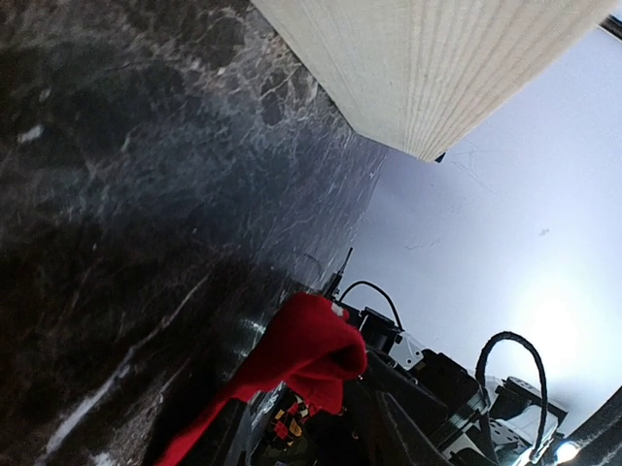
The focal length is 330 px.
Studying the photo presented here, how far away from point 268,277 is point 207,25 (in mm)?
129

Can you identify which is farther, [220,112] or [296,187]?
[296,187]

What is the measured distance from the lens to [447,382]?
15.8 cm

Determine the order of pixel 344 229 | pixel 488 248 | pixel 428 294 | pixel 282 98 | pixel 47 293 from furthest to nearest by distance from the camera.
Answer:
pixel 428 294, pixel 488 248, pixel 344 229, pixel 282 98, pixel 47 293

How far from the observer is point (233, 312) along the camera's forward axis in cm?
13.5

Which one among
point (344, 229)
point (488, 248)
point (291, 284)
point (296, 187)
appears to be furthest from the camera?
point (488, 248)

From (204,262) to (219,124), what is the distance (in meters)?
0.04

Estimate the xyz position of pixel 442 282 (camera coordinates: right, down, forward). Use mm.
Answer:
(318, 108, 709)

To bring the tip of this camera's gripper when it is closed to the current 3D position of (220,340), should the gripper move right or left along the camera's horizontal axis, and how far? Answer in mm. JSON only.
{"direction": "left", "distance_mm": 37}

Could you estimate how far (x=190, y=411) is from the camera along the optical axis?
0.13 m

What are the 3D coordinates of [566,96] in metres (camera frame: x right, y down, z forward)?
(0.551, -0.288, 0.505)

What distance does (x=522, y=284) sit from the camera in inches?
25.43

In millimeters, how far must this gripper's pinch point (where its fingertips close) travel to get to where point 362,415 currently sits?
57

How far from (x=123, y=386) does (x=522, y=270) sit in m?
0.78

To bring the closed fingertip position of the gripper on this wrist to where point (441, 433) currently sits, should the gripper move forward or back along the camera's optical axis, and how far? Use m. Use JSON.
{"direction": "forward", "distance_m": 0.041}

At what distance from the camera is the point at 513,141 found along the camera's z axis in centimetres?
57.6

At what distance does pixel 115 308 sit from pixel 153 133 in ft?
0.12

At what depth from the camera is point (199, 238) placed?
3.26 inches

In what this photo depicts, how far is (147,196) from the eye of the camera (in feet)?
0.19

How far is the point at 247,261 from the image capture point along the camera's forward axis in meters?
0.12

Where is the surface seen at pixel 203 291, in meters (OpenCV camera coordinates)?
(-0.030, 0.018, 0.099)

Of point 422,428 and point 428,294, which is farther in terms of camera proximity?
point 428,294

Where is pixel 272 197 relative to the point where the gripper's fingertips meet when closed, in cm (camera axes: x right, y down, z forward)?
(-1.3, -6.5, 3.1)

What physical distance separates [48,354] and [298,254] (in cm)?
17.5

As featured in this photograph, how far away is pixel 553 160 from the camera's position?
0.55 metres

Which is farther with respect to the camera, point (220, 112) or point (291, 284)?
point (291, 284)
